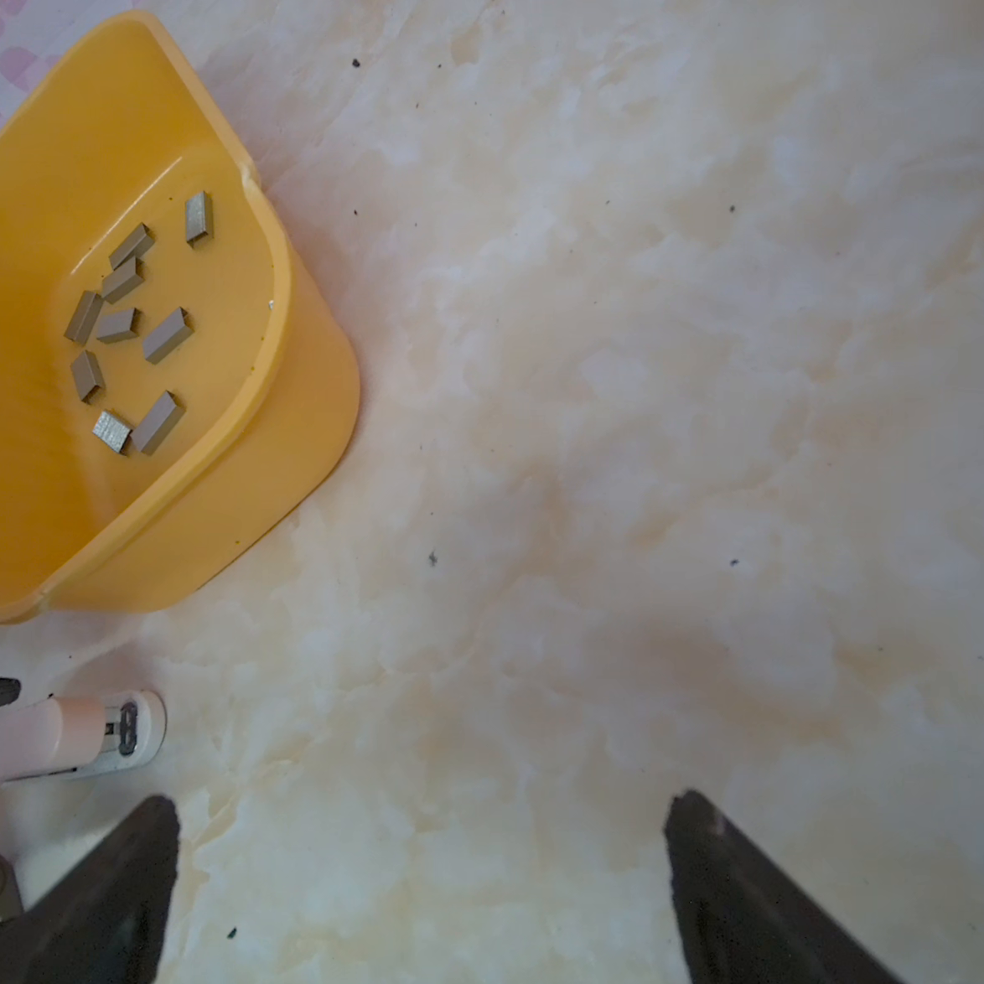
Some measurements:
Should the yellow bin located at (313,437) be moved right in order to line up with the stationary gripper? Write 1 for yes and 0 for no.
1
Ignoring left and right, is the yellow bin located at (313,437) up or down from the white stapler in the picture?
up
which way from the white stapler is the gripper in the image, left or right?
right
